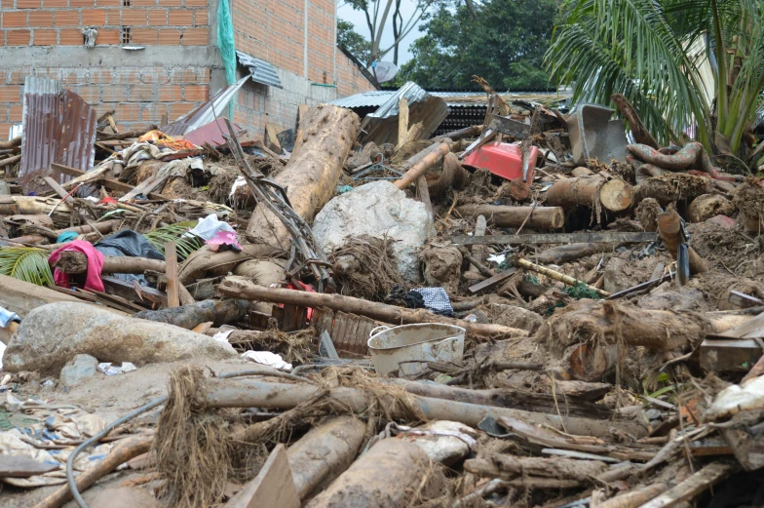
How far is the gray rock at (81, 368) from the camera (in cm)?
521.9
